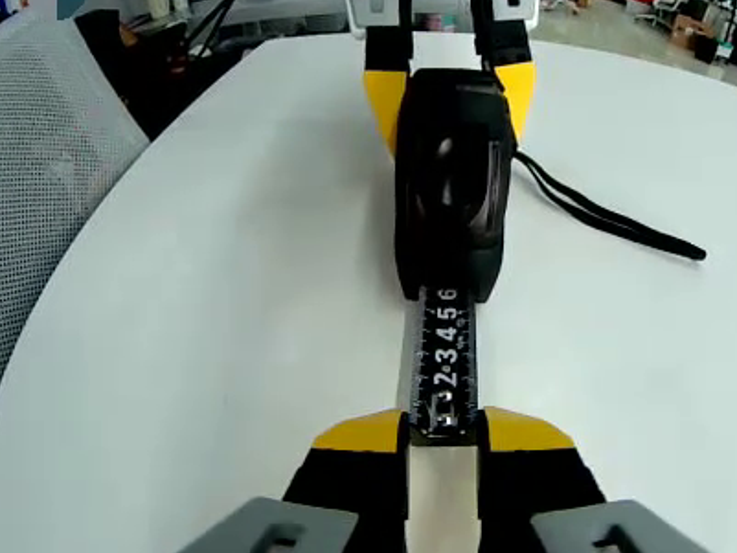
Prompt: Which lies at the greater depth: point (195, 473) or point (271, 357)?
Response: point (271, 357)

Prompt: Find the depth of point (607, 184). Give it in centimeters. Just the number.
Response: 21.4

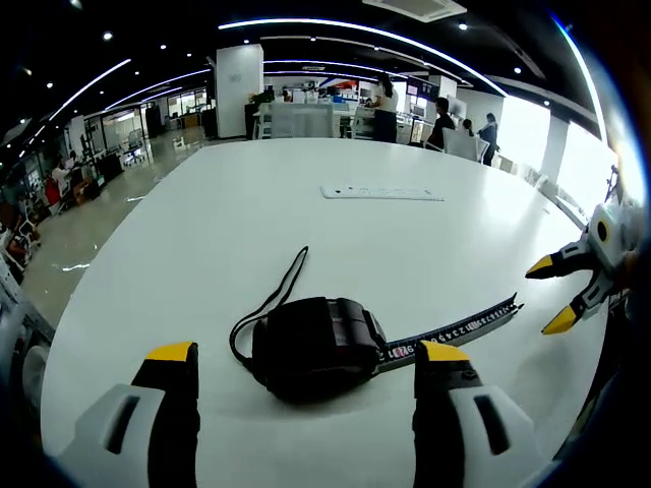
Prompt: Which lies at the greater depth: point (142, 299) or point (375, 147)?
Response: point (375, 147)

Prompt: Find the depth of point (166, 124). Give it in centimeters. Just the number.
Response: 418.0

